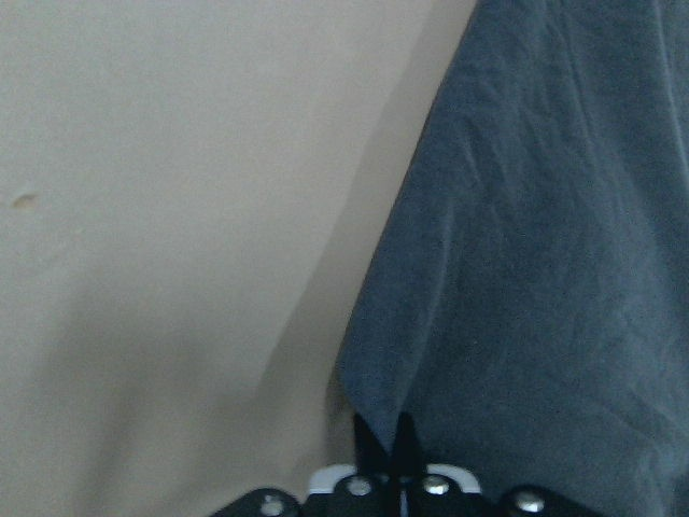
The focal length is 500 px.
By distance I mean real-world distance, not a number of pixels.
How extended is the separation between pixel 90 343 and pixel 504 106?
0.519 feet

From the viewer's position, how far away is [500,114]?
186 millimetres

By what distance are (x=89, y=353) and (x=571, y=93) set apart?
0.652 feet

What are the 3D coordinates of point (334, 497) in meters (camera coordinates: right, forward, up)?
(-0.002, 0.108, -0.051)

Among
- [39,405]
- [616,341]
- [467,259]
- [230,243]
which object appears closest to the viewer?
[39,405]

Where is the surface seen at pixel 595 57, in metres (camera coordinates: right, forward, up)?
(0.108, 0.215, 0.088)

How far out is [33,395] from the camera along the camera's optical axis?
0.11m

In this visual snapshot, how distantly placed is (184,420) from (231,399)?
0.01m

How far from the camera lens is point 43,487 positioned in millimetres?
112

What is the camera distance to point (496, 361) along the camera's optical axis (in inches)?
7.06

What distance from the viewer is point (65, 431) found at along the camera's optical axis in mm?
115

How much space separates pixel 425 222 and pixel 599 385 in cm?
9.9

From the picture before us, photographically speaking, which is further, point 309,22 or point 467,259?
point 467,259

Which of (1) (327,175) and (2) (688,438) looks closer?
(1) (327,175)

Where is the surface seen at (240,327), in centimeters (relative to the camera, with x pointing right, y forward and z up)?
(-2.9, 13.8, -1.8)

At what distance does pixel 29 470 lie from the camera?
0.11 metres

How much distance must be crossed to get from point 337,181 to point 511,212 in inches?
2.86

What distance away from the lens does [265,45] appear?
0.15 metres

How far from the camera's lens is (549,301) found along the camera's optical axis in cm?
19.0

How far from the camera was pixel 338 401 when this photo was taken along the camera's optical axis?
0.513ft

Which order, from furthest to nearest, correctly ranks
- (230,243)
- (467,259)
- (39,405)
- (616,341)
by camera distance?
(616,341), (467,259), (230,243), (39,405)

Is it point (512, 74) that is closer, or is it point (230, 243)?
point (230, 243)

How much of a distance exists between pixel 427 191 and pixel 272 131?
0.187ft
